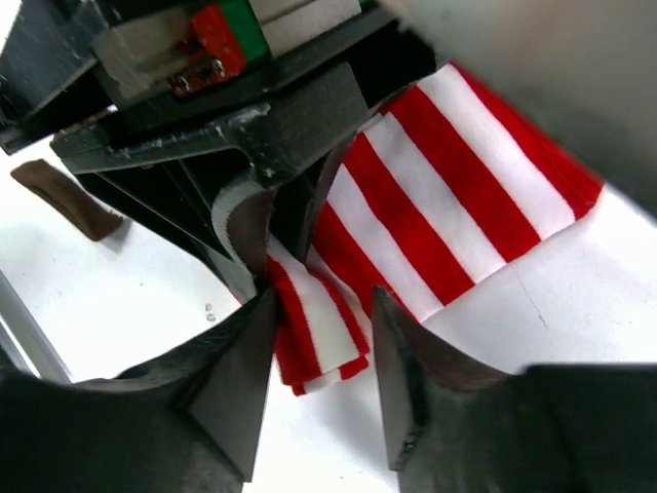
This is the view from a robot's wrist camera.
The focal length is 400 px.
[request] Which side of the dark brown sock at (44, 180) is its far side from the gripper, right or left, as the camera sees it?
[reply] left
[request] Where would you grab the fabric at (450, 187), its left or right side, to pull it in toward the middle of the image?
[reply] left
